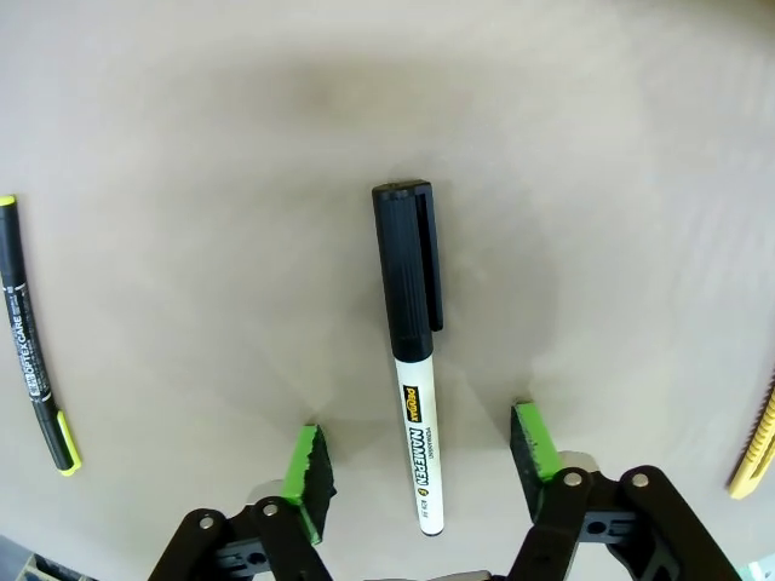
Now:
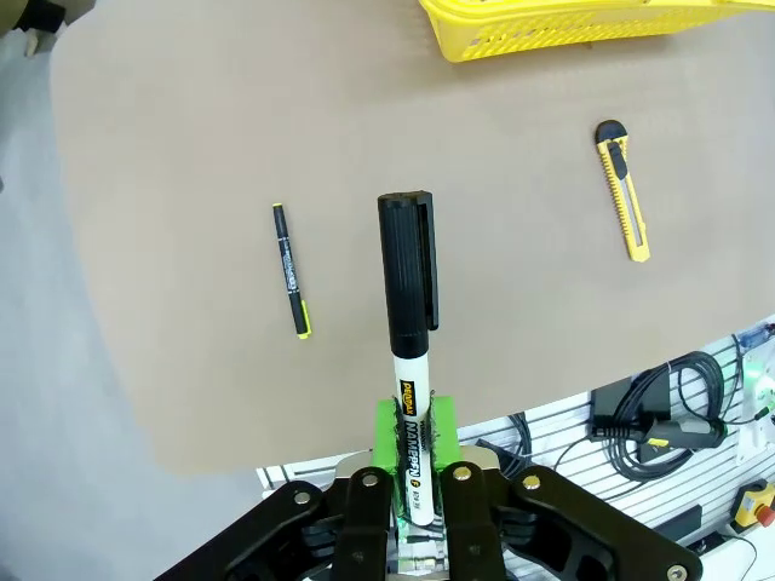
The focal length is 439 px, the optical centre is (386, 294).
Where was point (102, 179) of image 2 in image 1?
out of view
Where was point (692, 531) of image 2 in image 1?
out of view
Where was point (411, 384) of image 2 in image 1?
moved
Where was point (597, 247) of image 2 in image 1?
[692, 473]
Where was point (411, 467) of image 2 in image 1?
moved
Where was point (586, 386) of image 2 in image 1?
out of view
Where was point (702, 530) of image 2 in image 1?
out of view
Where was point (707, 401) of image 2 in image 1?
hidden
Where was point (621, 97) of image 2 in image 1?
out of view
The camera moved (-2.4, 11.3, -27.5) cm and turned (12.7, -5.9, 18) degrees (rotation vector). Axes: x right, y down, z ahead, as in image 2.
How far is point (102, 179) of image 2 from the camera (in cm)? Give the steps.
In image 1: out of view, so can't triangulate
Depth by eye ≈ 40.9 cm
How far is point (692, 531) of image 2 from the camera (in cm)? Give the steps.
In image 1: out of view, so can't triangulate
Depth by eye ≈ 60.4 cm
